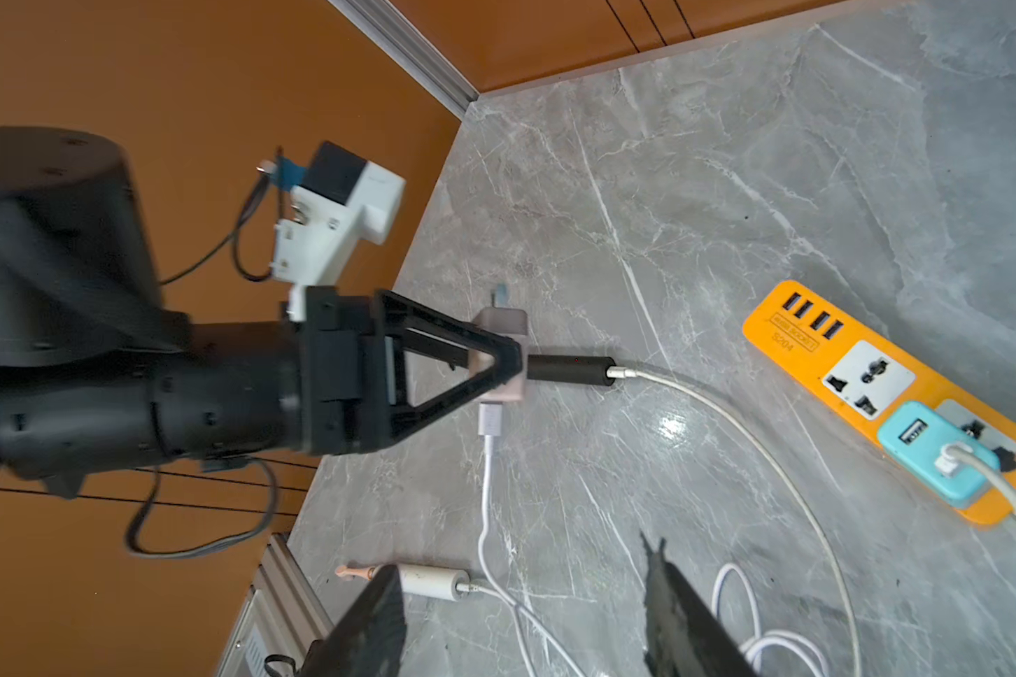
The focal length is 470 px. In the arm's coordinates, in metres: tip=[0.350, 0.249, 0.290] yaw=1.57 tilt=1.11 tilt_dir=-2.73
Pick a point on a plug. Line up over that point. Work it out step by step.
Plug: pixel (921, 441)
Where the gripper would land: (820, 595)
Offset right in the picture ≈ 0.072 m
Offset up in the picture ≈ 0.058 m
Picture right, in the arm's axes = (cos(yaw), sin(yaw)) = (cos(1.57), sin(1.57)) = (0.001, 1.000)
Picture up, in the arm's axes = (-sin(yaw), cos(yaw)) = (-1.000, 0.001)
Move = offset right × picture right + offset up × picture up = 0.072 × (0.001, 1.000) + 0.058 × (-1.000, 0.001) = (-0.058, 0.072) m
Target = tip + move = (0.350, 0.249) + (-0.058, 0.072) = (0.292, 0.321) m
Length of the move = √((-0.058)² + 0.072²) = 0.092 m
Lined up before the move (within 0.02 m)? 0.092 ≥ 0.02, so no
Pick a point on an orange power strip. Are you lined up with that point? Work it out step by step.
Orange power strip: pixel (856, 371)
Where the gripper would land: (820, 595)
Offset right in the picture ≈ 0.054 m
Offset up in the picture ≈ 0.110 m
Picture right, in the arm's axes = (cos(yaw), sin(yaw)) = (cos(1.57), sin(1.57)) = (0.001, 1.000)
Picture up, in the arm's axes = (-sin(yaw), cos(yaw)) = (-1.000, 0.001)
Move = offset right × picture right + offset up × picture up = 0.054 × (0.001, 1.000) + 0.110 × (-1.000, 0.001) = (-0.110, 0.054) m
Target = tip + move = (0.350, 0.249) + (-0.110, 0.054) = (0.240, 0.303) m
Length of the move = √((-0.110)² + 0.054²) = 0.123 m
Lined up (within 0.02 m)? 0.123 ≥ 0.02, so no
